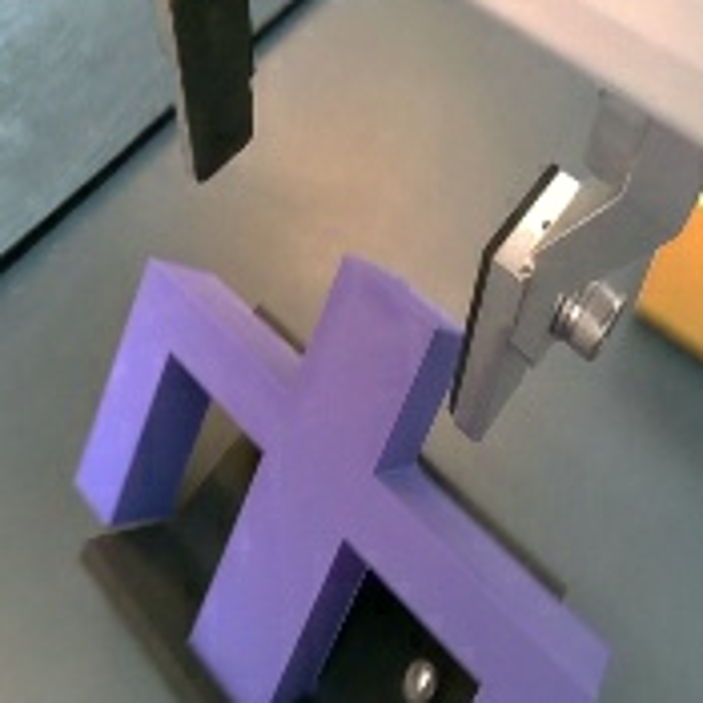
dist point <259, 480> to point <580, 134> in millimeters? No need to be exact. 231 mm
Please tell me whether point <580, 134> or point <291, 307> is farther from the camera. Point <580, 134>
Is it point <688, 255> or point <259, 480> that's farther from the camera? Point <688, 255>
